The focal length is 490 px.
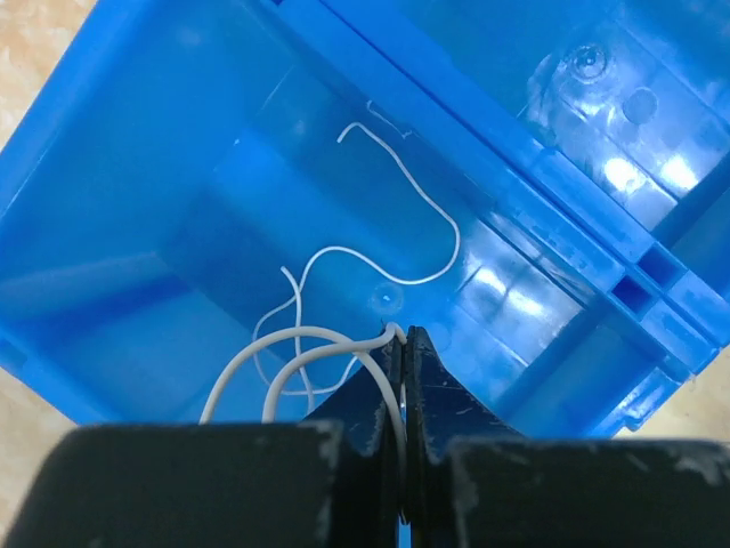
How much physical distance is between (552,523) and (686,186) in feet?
0.836

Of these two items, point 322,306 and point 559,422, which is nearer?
point 559,422

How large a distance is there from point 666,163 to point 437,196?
0.113 m

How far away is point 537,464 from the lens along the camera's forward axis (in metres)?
0.031

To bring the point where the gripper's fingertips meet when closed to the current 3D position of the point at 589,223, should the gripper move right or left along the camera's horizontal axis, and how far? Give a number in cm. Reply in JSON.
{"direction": "right", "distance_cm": 5.2}

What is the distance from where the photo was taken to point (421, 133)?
13.8cm

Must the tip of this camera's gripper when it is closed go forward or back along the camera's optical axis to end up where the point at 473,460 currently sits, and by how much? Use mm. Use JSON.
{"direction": "back", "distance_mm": 117}

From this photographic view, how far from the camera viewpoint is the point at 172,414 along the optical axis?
184 millimetres

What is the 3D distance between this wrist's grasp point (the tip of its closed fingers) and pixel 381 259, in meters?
0.110

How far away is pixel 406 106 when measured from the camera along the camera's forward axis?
13.8cm

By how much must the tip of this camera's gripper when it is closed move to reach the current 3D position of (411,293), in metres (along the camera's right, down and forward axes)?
(0.012, -0.009, 0.107)

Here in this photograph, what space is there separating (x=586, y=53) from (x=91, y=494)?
25.9cm

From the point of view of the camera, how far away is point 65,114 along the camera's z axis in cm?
15.3

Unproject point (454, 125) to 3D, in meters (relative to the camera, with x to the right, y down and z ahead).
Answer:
(0.025, -0.042, 0.136)

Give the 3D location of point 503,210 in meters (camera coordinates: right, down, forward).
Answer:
(0.040, -0.018, 0.140)

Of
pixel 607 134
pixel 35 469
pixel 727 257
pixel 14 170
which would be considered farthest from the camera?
pixel 35 469

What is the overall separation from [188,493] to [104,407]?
15.7cm

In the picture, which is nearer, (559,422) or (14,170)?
(14,170)

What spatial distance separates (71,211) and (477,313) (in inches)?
7.18

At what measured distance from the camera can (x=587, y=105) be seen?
23.0 cm

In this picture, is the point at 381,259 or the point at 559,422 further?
the point at 381,259

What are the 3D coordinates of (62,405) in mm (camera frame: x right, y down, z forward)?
(-98, 43, 167)

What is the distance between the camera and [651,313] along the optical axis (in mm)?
137

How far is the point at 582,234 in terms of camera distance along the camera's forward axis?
0.447ft

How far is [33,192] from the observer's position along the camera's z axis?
6.41 inches

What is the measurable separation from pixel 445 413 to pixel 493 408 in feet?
0.630

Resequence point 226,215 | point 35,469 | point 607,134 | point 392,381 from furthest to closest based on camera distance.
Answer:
1. point 35,469
2. point 226,215
3. point 607,134
4. point 392,381
